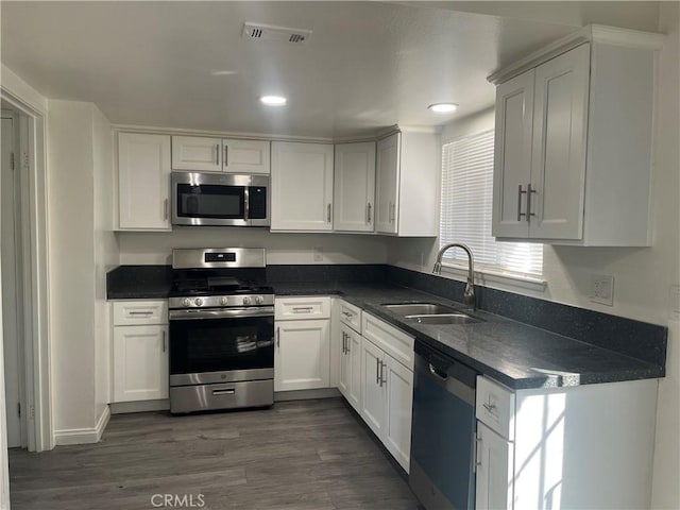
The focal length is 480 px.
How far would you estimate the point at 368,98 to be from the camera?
2.72m

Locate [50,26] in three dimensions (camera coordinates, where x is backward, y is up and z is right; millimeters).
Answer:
(-1776, 848, -1073)

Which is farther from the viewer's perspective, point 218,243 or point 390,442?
point 218,243

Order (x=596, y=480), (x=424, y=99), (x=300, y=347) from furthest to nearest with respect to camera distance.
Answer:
(x=300, y=347) > (x=424, y=99) > (x=596, y=480)

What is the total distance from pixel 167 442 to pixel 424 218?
232 cm

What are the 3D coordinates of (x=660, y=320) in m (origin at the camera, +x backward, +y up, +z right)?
(-1.76, -0.24, 1.18)

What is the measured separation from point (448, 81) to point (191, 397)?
2747 millimetres

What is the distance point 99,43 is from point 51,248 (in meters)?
1.48

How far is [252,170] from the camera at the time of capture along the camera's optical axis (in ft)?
12.7

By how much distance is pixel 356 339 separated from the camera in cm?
333

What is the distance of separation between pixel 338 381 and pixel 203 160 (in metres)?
2.04

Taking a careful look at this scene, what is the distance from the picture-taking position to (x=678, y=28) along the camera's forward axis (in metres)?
1.72

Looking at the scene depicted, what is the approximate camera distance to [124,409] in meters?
3.57

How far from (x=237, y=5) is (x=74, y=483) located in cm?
253

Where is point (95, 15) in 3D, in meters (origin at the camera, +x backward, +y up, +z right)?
(-1.68, 0.84, -0.86)

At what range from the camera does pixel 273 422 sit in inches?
135

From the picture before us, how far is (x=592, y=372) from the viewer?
1691 mm

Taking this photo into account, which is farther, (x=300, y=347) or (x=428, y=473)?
(x=300, y=347)

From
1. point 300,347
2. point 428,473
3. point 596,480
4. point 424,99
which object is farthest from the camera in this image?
point 300,347

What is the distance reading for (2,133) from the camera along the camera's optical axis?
2.79m

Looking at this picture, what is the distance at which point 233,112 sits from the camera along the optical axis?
10.1ft

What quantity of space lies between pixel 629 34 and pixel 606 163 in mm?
471

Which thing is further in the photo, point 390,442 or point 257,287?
point 257,287
